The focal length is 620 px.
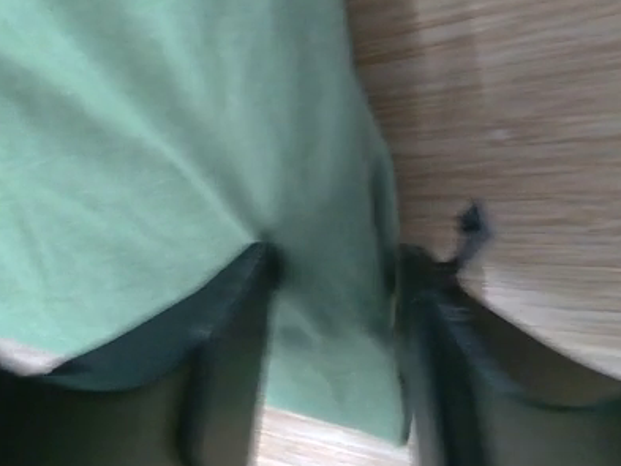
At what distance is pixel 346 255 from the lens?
5.79 inches

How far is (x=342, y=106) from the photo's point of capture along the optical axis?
0.139 m

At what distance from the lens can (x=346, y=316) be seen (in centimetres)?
15.1

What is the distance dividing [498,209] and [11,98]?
0.140 meters

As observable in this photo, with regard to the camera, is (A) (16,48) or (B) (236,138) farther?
(A) (16,48)

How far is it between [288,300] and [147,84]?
6.6 centimetres

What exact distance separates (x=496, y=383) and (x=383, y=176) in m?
0.085

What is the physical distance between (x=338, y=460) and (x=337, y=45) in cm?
14.2

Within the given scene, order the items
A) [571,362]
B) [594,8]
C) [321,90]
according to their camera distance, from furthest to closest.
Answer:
[321,90]
[594,8]
[571,362]

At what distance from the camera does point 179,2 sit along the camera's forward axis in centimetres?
14.6

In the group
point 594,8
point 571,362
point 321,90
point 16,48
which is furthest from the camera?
point 16,48

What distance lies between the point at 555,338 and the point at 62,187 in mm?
141

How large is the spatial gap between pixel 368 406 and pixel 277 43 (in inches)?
3.69

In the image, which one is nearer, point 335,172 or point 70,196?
point 335,172

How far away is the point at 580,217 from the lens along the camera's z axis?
131 millimetres

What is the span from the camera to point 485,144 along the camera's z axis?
0.138 m

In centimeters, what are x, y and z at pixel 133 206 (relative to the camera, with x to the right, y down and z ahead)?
(-4.9, -0.8, 17.4)

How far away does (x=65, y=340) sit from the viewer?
0.204 meters

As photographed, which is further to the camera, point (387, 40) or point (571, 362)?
point (387, 40)

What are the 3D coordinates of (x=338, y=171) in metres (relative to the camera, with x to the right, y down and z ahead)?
(0.007, -0.014, 0.142)

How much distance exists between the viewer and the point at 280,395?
0.172m

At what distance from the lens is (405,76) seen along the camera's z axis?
143 mm

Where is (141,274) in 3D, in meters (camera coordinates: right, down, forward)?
(-0.048, 0.011, 0.182)
